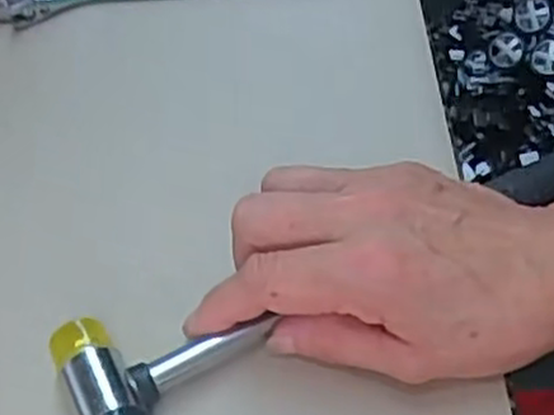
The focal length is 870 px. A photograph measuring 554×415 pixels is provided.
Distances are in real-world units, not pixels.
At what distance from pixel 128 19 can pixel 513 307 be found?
0.930 ft

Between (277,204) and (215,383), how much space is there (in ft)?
0.236

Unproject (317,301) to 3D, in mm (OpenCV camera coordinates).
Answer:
(14, 33, 304)

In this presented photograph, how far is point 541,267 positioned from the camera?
303mm

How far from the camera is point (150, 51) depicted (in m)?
0.465

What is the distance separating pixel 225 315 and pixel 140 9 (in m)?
0.234

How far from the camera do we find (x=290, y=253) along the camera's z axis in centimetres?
31.1

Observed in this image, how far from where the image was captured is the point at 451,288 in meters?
0.293

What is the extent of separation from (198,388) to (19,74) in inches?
9.26

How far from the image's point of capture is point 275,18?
478 mm

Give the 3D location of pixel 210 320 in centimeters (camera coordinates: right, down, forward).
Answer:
(-2.5, 4.3, 32.5)

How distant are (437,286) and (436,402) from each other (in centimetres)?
5.2

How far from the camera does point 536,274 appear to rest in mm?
302

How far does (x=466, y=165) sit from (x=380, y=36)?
21.1 cm

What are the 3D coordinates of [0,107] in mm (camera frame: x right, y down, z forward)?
(-147, -53, 462)

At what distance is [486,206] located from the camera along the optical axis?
32.6 centimetres

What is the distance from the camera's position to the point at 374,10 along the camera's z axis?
1.569 ft

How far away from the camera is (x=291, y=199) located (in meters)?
0.319
